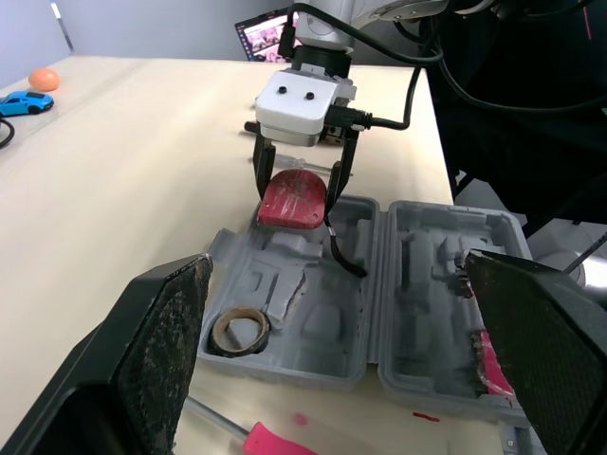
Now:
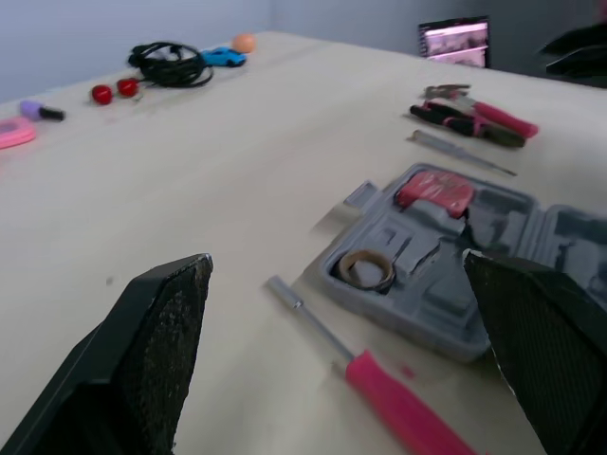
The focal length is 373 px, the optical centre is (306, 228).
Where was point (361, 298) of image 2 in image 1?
[243, 365]
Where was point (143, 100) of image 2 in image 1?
out of view
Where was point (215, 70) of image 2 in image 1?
[16, 123]
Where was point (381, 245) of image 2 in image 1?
[251, 292]
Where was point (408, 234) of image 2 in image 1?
[274, 272]
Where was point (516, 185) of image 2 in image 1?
[356, 185]
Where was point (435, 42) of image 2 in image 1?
[256, 37]
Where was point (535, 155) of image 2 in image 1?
[365, 150]
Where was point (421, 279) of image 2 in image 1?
[294, 318]
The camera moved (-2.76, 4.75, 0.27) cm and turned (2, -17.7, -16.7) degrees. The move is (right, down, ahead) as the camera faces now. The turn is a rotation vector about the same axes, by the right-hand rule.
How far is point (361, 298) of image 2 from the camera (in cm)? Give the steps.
Match in image 1: (243, 365)
Lens distortion: small
Corrected for the turn = (243, 365) rotated by (-2, 17.7, 16.7) degrees = (319, 370)
Shift in y = 370 - 298 = 72 px
Pixels from centre = 370 - 228 = 142 px
Depth = (focal length * move down - pixels from centre * move ahead) / shift = (373 * 4.75 - 142 * 0.27) / 72 = (1771.75 - 38.34) / 72 = 1733.41 / 72 = 24.1 cm
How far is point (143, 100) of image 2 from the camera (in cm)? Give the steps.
Match in image 1: out of view, so can't triangulate
Estimated depth ≈ 54.8 cm
